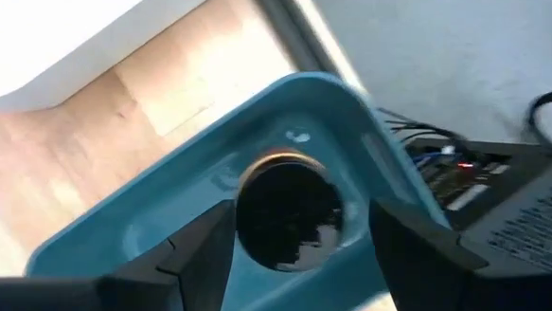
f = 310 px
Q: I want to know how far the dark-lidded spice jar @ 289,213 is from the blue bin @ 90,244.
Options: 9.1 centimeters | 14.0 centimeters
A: 14.0 centimeters
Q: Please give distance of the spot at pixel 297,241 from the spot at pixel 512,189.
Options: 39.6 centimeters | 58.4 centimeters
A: 58.4 centimeters
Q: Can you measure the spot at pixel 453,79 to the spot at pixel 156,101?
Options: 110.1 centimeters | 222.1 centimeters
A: 110.1 centimeters
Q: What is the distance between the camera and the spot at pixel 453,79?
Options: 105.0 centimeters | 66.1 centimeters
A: 105.0 centimeters
